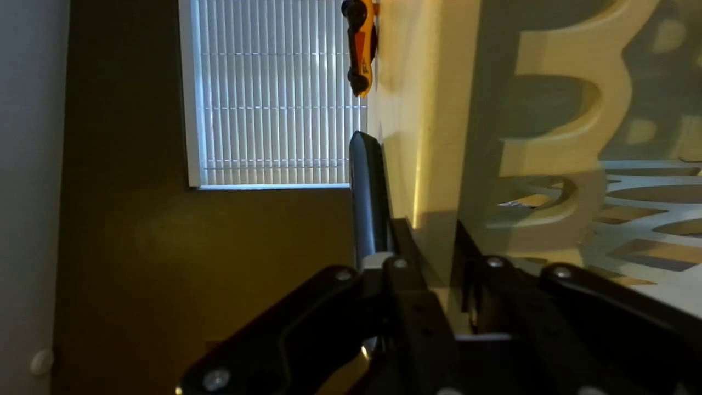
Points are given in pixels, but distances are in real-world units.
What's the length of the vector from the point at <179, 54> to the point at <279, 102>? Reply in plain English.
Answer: Looks like 0.56 m.
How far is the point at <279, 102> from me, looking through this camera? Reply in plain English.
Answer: Somewhere near 2.14 m.
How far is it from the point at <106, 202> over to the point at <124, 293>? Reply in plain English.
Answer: Estimated: 0.49 m.
